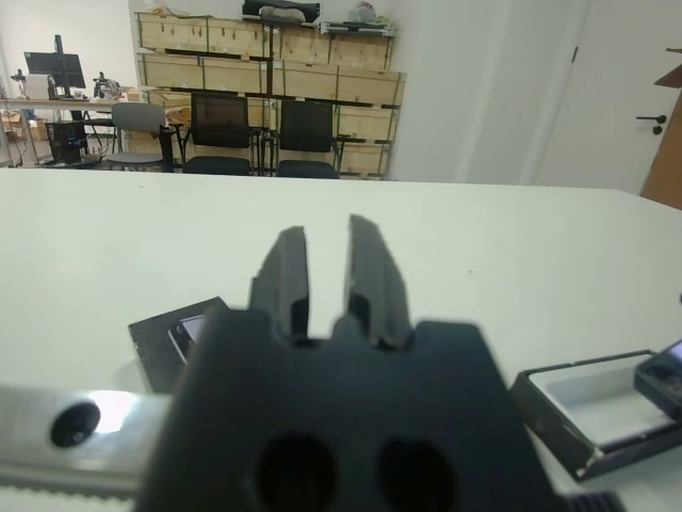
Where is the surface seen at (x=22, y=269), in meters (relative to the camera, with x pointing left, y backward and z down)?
(0.283, -0.288, 0.011)

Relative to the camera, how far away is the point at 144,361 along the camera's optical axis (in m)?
0.175

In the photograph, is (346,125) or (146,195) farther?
(346,125)

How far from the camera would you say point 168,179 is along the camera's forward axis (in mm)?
576

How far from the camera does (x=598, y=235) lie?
479 mm

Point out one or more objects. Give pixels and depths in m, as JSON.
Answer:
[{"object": "lid", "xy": [171, 338], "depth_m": 0.190}]

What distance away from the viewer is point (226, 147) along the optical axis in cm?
230.8

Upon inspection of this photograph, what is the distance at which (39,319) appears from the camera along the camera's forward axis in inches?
9.17

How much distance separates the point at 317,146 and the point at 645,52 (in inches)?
73.26

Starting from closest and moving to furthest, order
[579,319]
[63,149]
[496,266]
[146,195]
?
[579,319] → [496,266] → [146,195] → [63,149]

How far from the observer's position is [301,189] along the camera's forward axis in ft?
1.917

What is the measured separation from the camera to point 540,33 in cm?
182.8

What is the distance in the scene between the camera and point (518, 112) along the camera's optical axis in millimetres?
2026

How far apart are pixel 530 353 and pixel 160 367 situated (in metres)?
0.256

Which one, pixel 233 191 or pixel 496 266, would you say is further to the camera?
pixel 233 191

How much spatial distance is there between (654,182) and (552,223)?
147.0cm

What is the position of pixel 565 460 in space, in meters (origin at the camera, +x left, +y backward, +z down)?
(-0.121, -0.154, 0.102)

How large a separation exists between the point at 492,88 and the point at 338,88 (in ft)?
3.663
